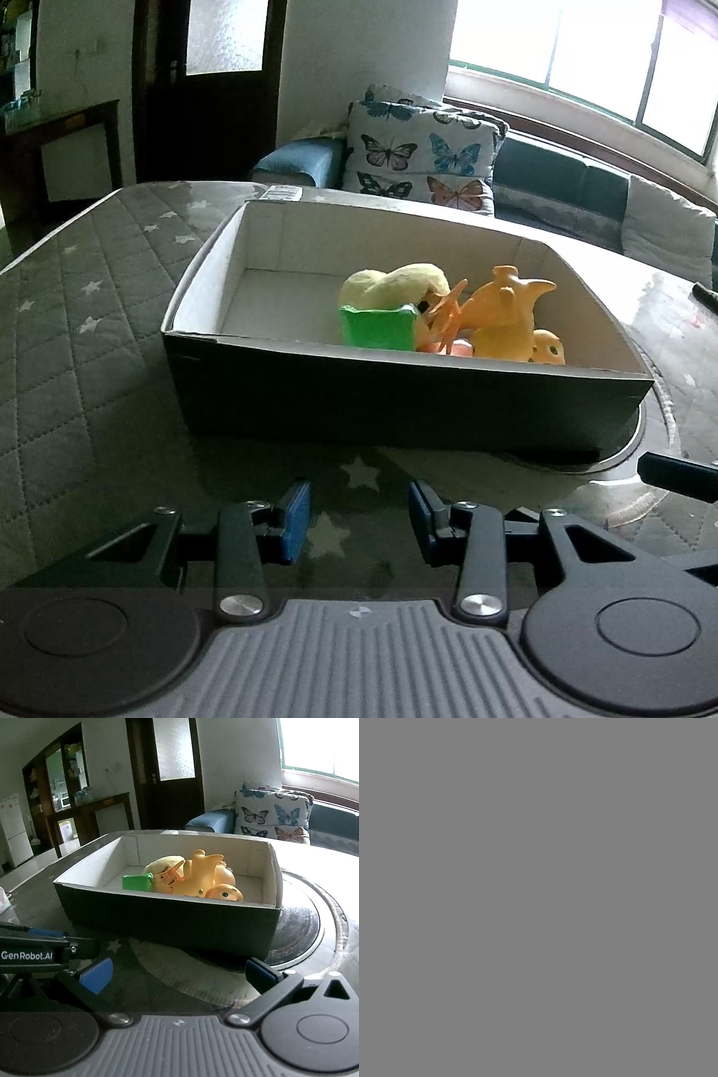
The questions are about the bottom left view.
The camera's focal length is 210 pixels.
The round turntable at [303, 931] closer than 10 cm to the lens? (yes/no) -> no
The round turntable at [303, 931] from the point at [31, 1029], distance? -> 27.9 cm
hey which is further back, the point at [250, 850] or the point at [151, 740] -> the point at [151, 740]
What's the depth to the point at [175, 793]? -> 222.1 cm
